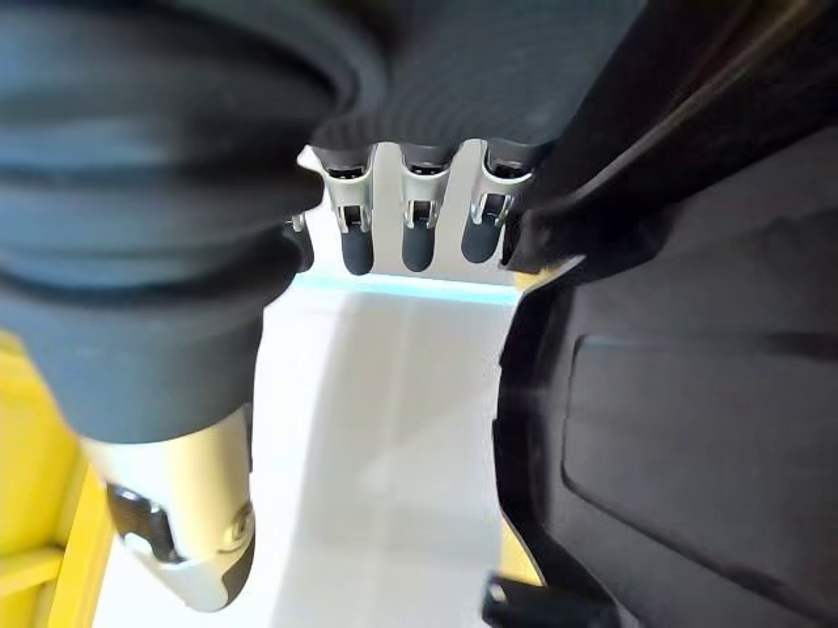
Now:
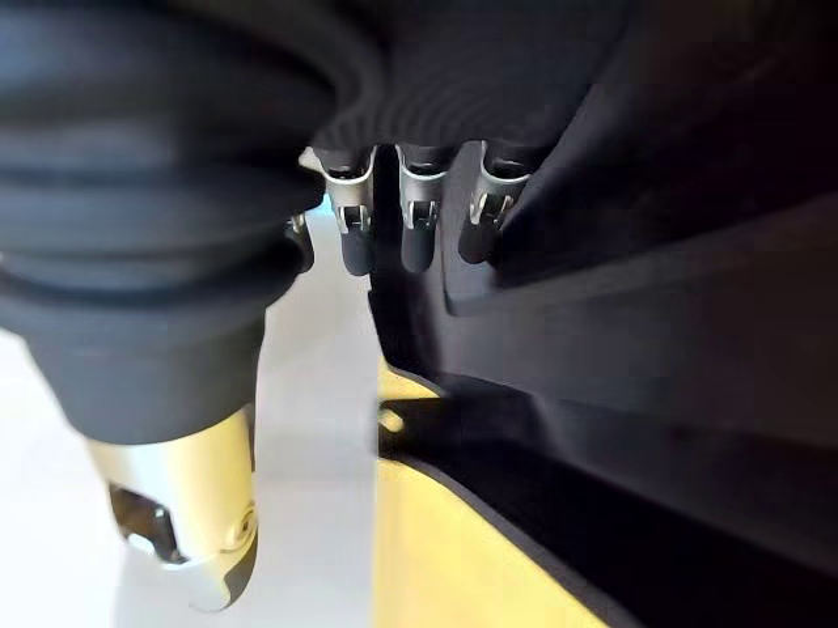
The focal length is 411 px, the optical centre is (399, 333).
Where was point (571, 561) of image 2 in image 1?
out of view
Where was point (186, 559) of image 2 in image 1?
on the gripper
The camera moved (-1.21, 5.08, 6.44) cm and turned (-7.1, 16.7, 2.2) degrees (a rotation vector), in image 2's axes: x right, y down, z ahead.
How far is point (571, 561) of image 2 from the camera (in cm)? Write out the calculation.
Match in image 1: out of view, so can't triangulate
Depth by eye ≈ 9.5 cm
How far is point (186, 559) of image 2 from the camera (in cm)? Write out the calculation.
Match in image 1: it moves with the camera, so can't triangulate
Depth by eye ≈ 8.9 cm
